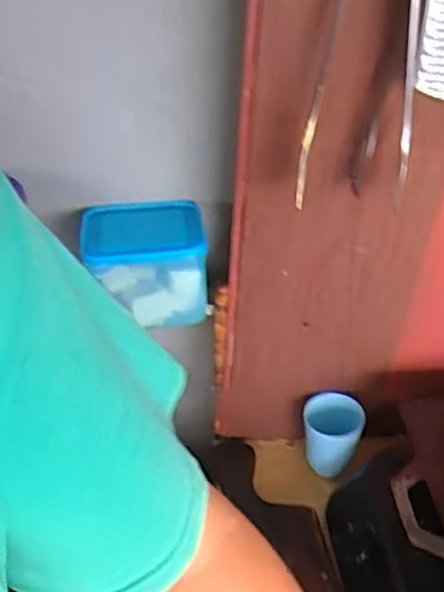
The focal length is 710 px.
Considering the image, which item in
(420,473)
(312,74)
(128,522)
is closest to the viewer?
(128,522)

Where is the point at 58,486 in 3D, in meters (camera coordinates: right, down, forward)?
(-0.072, 0.085, 0.315)

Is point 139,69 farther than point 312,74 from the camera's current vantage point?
Yes

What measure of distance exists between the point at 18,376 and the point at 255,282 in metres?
0.561

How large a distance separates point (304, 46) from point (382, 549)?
50.7cm

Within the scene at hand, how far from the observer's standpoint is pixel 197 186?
2.916 ft

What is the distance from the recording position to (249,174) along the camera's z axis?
743 millimetres

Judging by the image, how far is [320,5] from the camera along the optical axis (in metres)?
0.612

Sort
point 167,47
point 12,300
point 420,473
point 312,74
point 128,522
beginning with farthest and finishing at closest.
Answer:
point 167,47 > point 420,473 > point 312,74 > point 128,522 > point 12,300

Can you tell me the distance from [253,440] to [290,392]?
95 millimetres

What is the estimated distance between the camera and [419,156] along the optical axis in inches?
25.82

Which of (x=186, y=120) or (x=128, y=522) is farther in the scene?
(x=186, y=120)

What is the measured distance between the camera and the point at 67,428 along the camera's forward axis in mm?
310

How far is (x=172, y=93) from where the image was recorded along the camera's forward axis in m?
0.837

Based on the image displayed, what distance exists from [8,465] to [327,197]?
49.4cm

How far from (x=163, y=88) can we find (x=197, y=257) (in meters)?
0.202

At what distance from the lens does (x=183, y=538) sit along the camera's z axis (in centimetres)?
36.9

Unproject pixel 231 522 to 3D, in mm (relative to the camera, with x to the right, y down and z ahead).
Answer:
(5, 133, 408)

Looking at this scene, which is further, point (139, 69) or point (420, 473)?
point (139, 69)

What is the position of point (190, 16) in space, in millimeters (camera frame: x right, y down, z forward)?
(-28, -275, 767)

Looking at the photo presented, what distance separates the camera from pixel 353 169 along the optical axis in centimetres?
70.9

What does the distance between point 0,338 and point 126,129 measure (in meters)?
0.652

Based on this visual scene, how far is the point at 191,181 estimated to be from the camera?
88.8 centimetres
